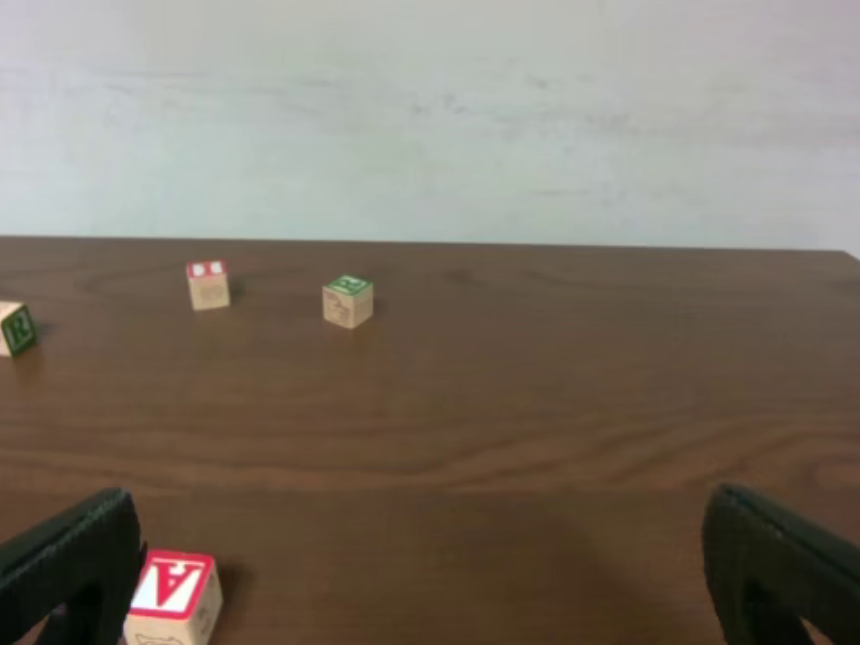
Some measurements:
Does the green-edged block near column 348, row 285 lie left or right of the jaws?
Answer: left
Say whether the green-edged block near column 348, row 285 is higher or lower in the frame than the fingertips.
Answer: higher
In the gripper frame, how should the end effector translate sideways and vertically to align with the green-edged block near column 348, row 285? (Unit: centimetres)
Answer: 5.3 to the left, 9.8 down
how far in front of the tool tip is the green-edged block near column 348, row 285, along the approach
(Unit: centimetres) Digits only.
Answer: 36.4
